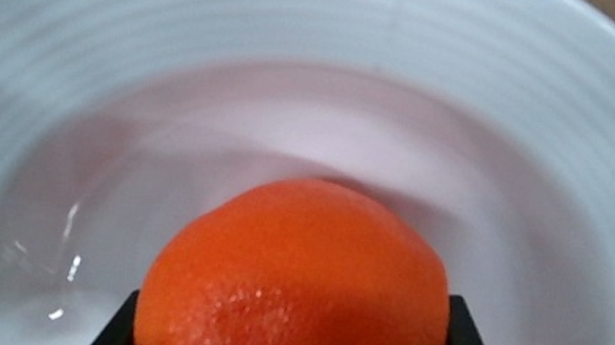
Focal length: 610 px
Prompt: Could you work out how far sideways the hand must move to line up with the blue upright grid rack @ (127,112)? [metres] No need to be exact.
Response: Not found.

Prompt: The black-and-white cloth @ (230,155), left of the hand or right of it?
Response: No black-and-white cloth in view.

